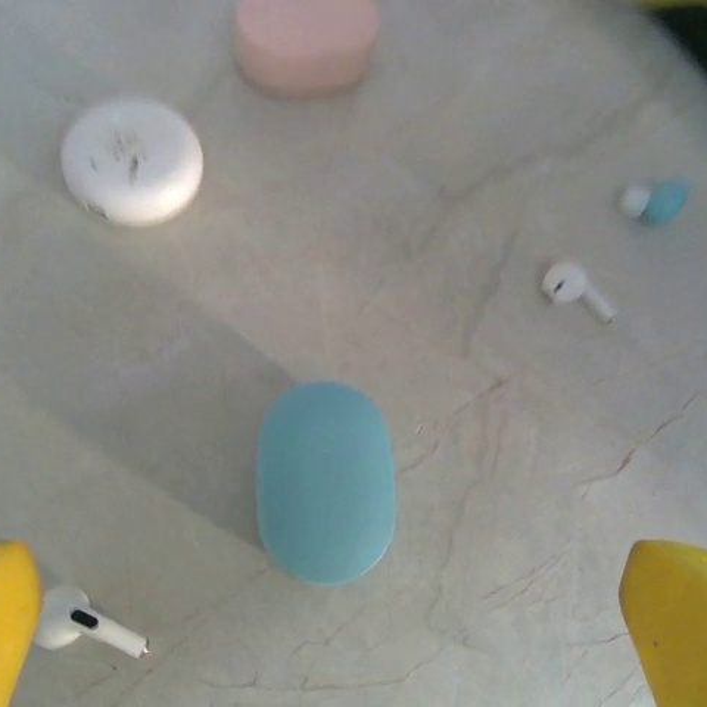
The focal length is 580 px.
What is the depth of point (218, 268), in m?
0.214
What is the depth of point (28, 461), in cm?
18.1
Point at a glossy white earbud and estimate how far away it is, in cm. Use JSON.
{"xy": [564, 283], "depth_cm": 22.8}
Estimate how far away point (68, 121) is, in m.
0.227
